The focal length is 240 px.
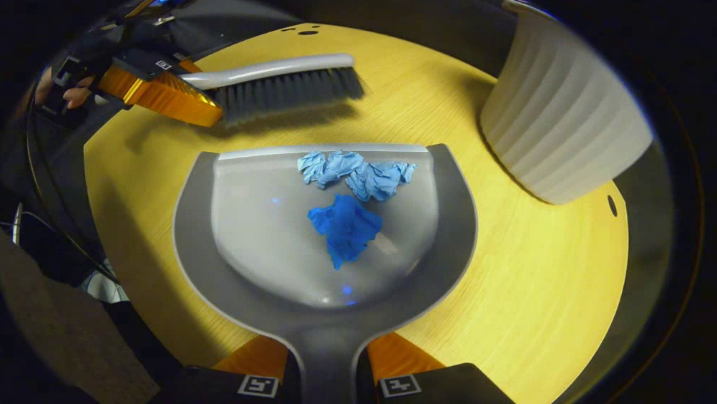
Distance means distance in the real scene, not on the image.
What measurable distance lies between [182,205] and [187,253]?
3.9 cm

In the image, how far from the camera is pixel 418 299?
0.417ft

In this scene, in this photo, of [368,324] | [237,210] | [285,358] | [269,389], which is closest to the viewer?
[269,389]

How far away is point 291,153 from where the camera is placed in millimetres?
173

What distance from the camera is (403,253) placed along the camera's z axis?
0.164 meters

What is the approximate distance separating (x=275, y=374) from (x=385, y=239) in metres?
0.125

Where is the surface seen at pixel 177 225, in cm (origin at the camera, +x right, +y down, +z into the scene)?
(-11.6, 1.5, 11.4)

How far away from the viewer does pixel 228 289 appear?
122 mm

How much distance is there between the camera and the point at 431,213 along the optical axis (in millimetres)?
177

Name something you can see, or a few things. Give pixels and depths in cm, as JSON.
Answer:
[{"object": "dustpan", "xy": [267, 243], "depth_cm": 15.8}]

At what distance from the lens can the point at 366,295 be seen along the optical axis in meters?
0.150

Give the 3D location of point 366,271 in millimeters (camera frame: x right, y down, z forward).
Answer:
(6, 56, 158)

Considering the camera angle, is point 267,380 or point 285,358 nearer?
point 267,380

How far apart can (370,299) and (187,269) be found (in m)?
0.124

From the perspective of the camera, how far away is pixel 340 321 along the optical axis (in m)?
0.124

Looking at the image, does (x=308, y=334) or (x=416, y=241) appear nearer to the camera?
(x=308, y=334)

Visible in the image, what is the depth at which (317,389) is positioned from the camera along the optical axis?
65 mm
